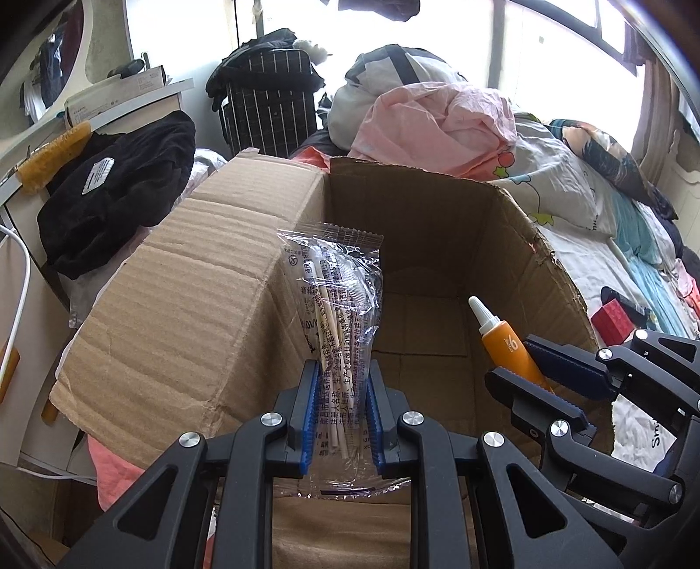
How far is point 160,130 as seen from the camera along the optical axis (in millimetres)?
254

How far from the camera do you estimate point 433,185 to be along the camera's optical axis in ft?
0.682

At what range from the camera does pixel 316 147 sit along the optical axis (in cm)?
58.0

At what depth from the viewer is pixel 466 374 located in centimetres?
24.1

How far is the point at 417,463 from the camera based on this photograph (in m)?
0.064

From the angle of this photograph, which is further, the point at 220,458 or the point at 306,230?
the point at 306,230

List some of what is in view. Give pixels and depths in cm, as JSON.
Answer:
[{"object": "swab packet", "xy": [339, 298], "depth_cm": 11.6}]

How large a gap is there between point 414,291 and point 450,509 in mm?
271

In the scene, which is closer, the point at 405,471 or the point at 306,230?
the point at 405,471

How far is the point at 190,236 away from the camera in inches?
5.05

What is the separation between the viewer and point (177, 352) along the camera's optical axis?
3.60 inches

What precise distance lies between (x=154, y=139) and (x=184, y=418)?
0.358m

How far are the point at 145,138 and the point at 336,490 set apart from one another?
43.4 centimetres

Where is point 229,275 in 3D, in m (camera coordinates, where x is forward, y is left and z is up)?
(0.121, 0.052, 0.012)

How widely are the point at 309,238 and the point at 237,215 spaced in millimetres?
50

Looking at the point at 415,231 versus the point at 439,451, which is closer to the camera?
the point at 439,451

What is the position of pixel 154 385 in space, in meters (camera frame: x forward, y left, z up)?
(0.080, 0.070, -0.032)

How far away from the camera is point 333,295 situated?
11.6 centimetres
